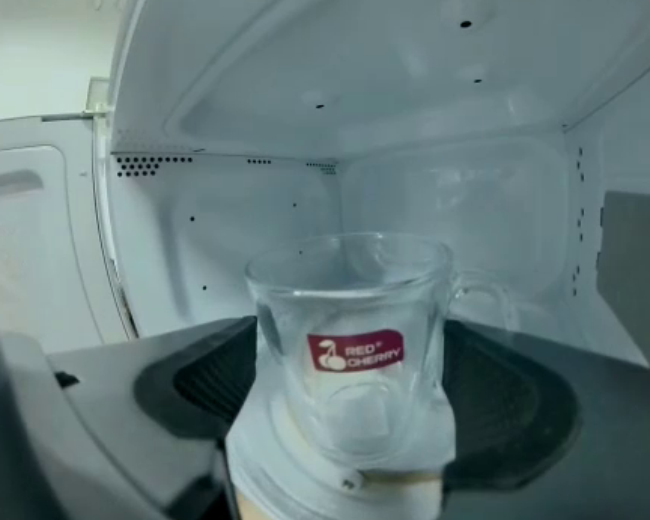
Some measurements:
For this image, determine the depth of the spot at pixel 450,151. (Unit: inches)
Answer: 7.8
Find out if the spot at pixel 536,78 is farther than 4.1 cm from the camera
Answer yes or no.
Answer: Yes.
